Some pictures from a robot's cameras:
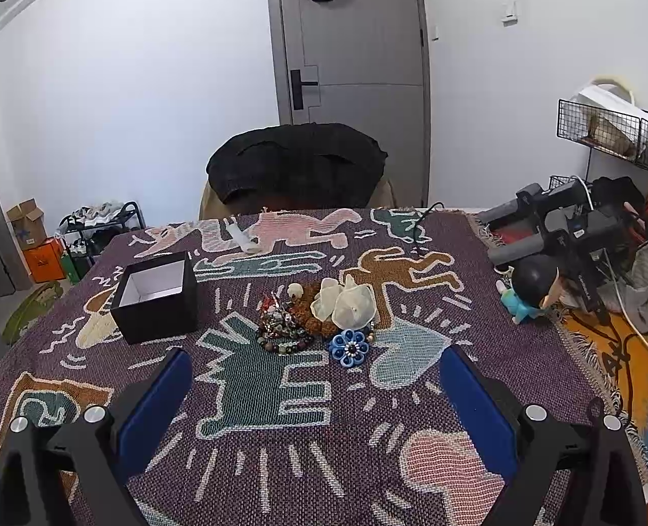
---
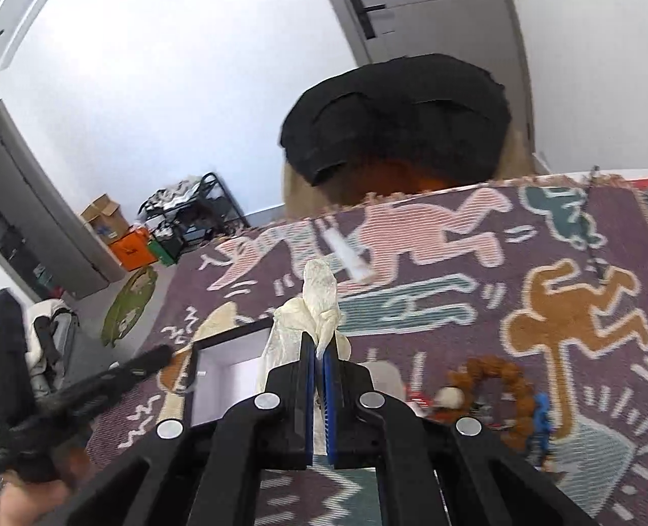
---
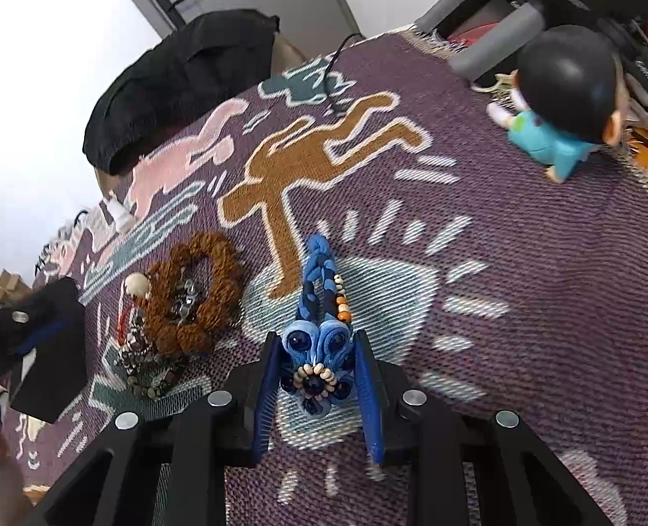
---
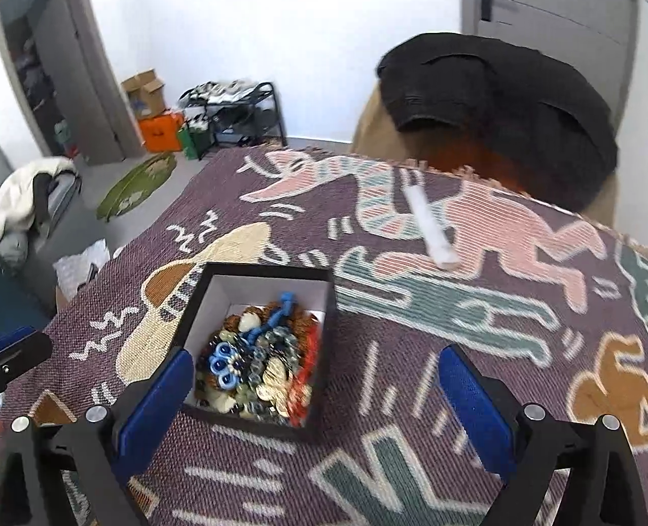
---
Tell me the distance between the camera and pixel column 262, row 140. around 68.7 in
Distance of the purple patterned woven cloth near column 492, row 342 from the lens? around 9.1 in
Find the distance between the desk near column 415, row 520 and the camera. around 5.9 in
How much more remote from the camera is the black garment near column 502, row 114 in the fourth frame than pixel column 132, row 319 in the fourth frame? around 5.5 in
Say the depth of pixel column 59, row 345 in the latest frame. around 9.6 in
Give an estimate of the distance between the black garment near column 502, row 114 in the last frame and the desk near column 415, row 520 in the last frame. around 21.9 in
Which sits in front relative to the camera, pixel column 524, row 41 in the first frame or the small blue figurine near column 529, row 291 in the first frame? the small blue figurine near column 529, row 291 in the first frame
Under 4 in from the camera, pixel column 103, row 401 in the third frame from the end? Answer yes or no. no
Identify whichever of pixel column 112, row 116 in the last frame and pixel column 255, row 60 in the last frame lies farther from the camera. pixel column 112, row 116 in the last frame
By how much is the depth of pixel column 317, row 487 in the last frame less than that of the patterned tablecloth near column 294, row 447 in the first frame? 2.4 in
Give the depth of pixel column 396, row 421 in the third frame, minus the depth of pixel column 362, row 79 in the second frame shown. -19.2 in
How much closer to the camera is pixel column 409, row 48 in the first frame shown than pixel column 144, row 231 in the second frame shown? 27.4 in
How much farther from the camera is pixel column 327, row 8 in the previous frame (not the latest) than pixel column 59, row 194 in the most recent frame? 8.2 in
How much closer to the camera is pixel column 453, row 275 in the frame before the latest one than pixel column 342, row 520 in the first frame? 1.2 in
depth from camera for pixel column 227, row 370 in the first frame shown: around 12.4 in
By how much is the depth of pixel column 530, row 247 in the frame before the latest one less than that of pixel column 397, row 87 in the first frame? 57.1 in
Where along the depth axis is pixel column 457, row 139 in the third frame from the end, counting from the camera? around 19.8 in
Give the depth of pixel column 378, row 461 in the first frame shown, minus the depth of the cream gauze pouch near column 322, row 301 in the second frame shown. 3.5 in
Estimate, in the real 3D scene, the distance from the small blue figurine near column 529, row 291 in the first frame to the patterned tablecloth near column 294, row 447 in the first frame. around 11.8 in
